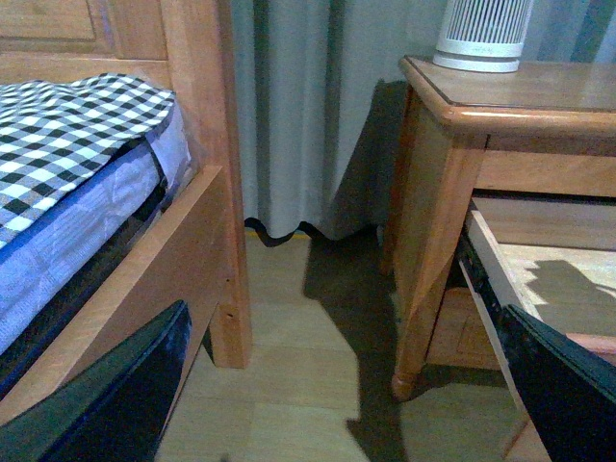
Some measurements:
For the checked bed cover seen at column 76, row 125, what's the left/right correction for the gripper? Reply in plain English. 19.8 cm to the left or so.
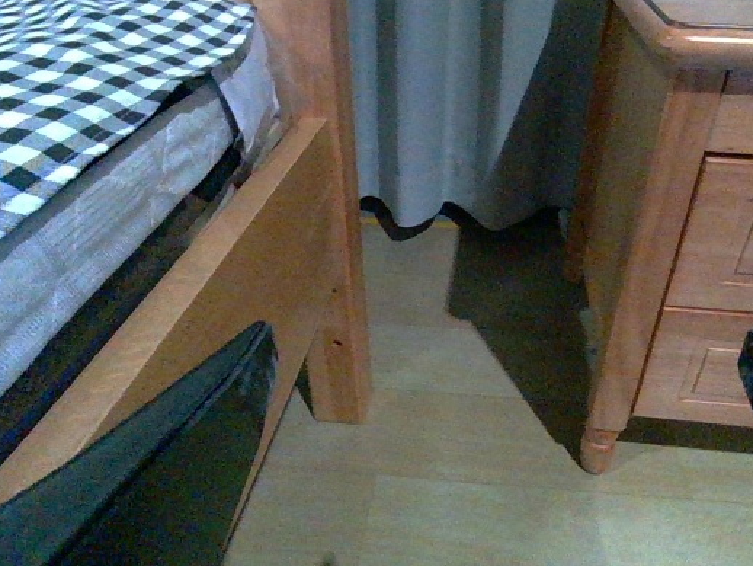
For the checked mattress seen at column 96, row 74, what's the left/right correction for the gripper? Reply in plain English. 19.2 cm to the left or so.
